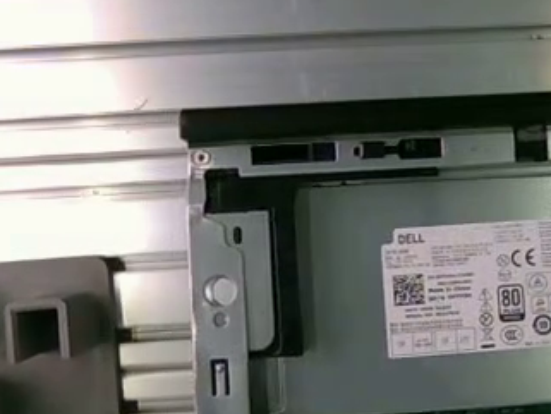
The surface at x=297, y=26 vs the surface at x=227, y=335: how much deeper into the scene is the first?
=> 7.0 inches.
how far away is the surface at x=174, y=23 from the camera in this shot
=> 15.4 inches.
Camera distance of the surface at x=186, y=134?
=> 8.4 inches.
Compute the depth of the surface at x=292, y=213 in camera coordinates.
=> 8.4 inches.
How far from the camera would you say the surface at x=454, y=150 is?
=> 8.4 inches.
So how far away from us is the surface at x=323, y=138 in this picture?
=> 8.5 inches.
